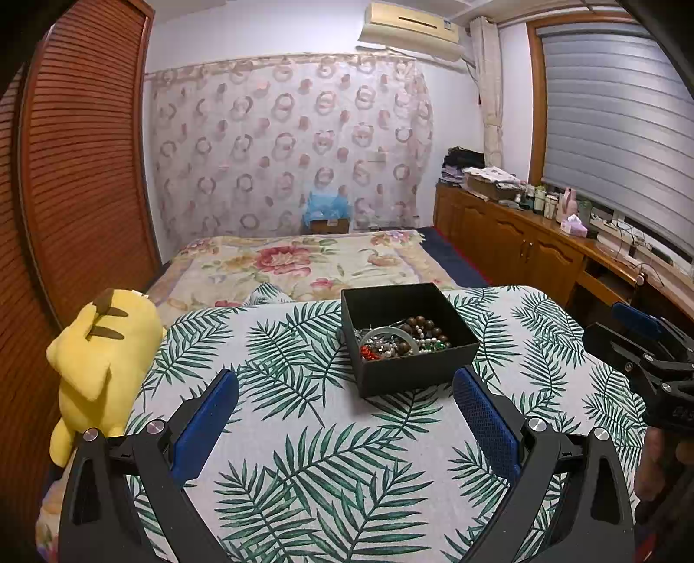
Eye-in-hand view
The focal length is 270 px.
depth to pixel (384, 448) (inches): 8.2
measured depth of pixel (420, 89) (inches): 65.5
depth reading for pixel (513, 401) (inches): 9.5
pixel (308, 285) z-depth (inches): 39.3
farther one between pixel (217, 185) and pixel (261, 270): pixel (217, 185)
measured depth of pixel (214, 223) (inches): 75.4
